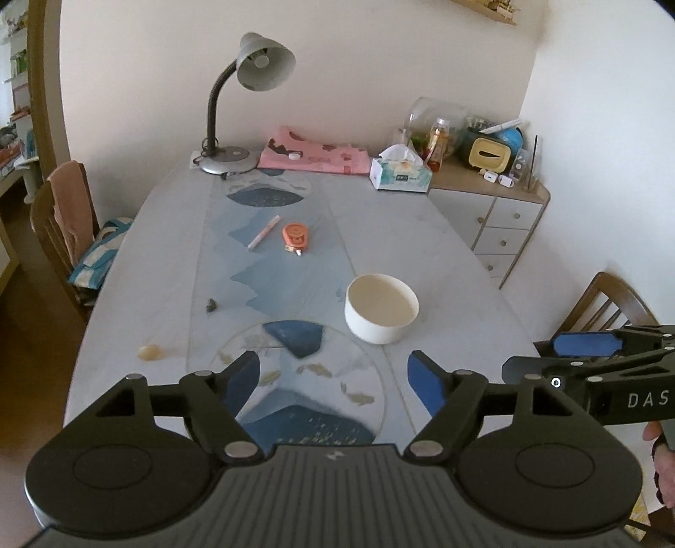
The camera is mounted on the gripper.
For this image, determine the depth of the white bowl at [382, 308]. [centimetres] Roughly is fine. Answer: 53cm
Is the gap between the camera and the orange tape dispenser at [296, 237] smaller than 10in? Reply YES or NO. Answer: NO
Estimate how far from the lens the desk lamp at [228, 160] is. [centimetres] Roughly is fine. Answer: 85cm
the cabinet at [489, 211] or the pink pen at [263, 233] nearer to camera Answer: The pink pen
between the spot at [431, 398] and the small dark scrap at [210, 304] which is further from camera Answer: The small dark scrap at [210, 304]
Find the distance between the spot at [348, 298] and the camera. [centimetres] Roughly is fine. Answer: 47cm
